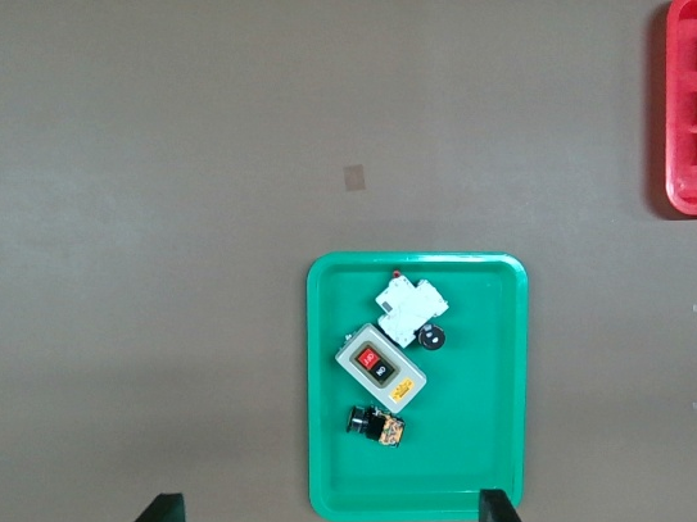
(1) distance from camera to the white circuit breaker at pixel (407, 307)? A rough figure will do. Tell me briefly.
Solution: Roughly 583 millimetres.
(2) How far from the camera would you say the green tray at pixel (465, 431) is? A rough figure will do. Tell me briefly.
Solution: Roughly 631 millimetres from the viewpoint.
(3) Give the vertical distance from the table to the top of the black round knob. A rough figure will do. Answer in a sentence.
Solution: Its top is 50 millimetres up.
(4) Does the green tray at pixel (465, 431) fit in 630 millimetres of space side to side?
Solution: Yes.
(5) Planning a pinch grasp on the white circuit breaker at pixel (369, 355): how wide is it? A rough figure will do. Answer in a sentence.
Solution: It measures about 58 millimetres.
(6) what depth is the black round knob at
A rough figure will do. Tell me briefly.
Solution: Roughly 575 millimetres from the viewpoint.
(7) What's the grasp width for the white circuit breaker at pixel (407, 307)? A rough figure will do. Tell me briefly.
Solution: Approximately 77 millimetres.
